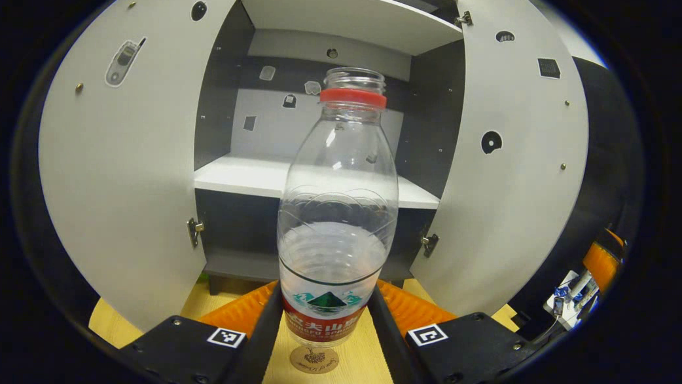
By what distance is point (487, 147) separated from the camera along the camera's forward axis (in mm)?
274

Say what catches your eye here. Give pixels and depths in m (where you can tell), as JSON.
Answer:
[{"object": "bottle", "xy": [336, 219], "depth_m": 0.087}, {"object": "table", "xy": [360, 373]}]

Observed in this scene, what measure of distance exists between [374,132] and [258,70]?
0.56m

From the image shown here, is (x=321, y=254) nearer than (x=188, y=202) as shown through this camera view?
Yes

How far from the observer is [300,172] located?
9.0 centimetres

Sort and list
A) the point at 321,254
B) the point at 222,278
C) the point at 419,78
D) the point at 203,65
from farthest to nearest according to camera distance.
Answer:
1. the point at 419,78
2. the point at 222,278
3. the point at 203,65
4. the point at 321,254

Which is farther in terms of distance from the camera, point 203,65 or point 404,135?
point 404,135

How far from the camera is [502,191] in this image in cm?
24.4

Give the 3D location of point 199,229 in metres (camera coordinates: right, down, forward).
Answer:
(-0.236, 0.076, 0.291)

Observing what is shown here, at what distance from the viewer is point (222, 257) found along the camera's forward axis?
0.35 metres

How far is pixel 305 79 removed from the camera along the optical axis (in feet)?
1.63

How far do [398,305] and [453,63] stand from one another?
0.52m

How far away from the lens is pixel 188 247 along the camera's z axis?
0.26 meters

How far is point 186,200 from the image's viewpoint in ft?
0.84

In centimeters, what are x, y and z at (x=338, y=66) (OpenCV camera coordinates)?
(-0.1, -40.6, 50.0)

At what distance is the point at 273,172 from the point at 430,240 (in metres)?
0.35

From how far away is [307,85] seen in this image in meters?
0.51

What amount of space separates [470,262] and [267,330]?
31.9 centimetres
